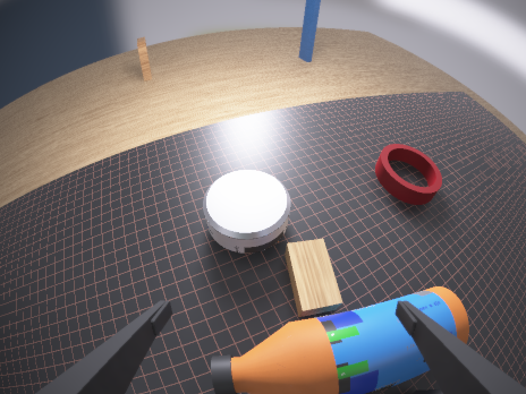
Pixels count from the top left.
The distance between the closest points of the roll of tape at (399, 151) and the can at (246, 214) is 136 millimetres.
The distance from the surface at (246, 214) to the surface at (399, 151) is 248 millimetres.
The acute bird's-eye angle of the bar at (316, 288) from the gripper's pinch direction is 79 degrees.
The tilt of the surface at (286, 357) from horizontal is 33 degrees.
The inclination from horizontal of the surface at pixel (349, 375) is 22 degrees.
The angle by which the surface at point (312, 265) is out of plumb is 90 degrees.
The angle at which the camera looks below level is 50 degrees.
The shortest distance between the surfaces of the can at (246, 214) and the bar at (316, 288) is 13 millimetres.
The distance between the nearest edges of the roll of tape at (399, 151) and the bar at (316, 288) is 132 millimetres.
